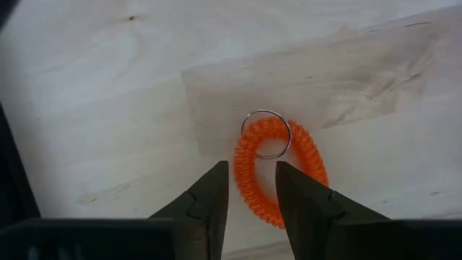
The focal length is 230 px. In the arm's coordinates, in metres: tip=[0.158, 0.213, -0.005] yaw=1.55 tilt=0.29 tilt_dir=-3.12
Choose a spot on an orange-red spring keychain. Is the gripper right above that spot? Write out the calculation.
Orange-red spring keychain: pixel (271, 127)
Going straight down, the gripper lands at: (253, 169)
Offset right in the picture ≈ 0.010 m
Offset up in the picture ≈ 0.021 m
Picture right, in the arm's axes = (cos(yaw), sin(yaw)) = (cos(1.55), sin(1.55)) = (0.021, 1.000)
Picture up, in the arm's axes = (-sin(yaw), cos(yaw)) = (-1.000, 0.021)
Move = offset right · picture right + offset up · picture up = 0.010 · (0.021, 1.000) + 0.021 · (-1.000, 0.021) = (-0.021, 0.010) m
Target = tip + move = (0.158, 0.213) + (-0.021, 0.010) = (0.137, 0.223) m
Distance to move = √((-0.021)² + 0.010²) = 0.023 m
Lined up (within 0.02 m)? 0.023 ≥ 0.02, so no
